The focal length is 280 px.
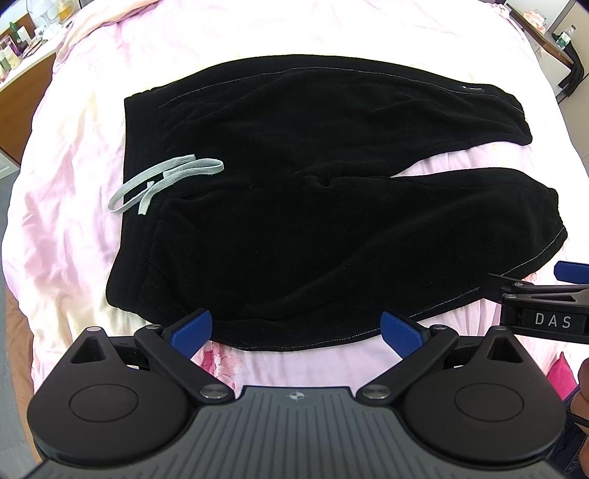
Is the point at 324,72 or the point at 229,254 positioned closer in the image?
the point at 229,254

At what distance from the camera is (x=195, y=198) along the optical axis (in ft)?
1.615

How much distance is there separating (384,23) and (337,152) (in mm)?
642

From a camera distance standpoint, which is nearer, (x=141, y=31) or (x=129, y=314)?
(x=129, y=314)

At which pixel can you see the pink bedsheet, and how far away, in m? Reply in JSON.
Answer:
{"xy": [74, 192], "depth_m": 0.480}

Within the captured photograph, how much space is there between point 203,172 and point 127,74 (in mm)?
480

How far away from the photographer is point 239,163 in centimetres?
52.2

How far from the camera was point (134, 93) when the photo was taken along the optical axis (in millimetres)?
562

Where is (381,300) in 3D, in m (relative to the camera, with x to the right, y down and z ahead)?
(0.156, 0.100, 0.484)

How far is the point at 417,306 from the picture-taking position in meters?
0.485

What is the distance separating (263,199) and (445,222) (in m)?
0.369

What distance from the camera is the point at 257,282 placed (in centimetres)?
47.4

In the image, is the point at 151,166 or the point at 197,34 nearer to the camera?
the point at 151,166

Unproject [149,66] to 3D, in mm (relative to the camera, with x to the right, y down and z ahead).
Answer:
(-422, -513, 588)

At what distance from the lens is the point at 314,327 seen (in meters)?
0.464

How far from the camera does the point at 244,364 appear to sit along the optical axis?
17.31 inches

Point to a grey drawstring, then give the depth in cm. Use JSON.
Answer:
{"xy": [166, 181], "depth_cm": 48.4}

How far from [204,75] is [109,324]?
592mm

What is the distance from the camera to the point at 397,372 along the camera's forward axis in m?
0.070
